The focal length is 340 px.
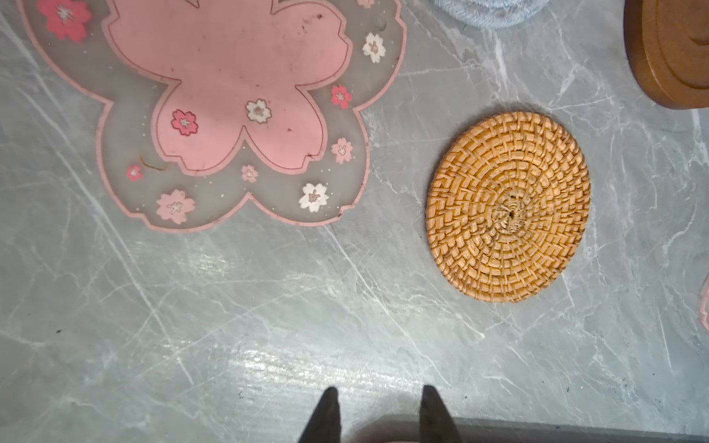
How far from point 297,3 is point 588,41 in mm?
164

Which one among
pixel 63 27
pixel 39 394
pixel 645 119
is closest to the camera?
pixel 63 27

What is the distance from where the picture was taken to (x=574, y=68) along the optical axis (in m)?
0.18

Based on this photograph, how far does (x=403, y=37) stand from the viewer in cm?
16.4

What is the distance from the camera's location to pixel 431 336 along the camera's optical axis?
0.20 m

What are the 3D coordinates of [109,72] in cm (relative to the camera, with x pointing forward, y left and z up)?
(14.9, 10.1, 5.9)

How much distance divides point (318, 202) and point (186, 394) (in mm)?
117

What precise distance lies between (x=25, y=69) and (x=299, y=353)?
0.17m

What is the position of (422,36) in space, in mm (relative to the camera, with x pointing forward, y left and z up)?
(167, -35, 88)

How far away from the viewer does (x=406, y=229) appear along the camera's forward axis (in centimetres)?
18.7

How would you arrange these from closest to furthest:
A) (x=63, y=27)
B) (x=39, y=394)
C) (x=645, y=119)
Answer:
1. (x=63, y=27)
2. (x=39, y=394)
3. (x=645, y=119)

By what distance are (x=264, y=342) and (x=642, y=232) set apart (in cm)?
25.6

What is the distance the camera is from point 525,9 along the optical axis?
0.17 m

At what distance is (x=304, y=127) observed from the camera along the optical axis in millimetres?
165

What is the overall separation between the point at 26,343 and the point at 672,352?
0.41 meters

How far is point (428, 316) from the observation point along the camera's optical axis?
0.659 ft

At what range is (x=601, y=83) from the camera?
0.19m

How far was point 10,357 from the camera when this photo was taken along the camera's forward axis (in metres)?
0.17

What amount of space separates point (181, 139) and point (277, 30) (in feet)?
0.21

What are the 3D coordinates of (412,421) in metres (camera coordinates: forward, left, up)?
(0.215, -0.038, -0.119)

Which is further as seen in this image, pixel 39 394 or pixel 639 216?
pixel 639 216

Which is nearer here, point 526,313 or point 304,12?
point 304,12

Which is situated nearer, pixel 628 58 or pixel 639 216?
pixel 628 58
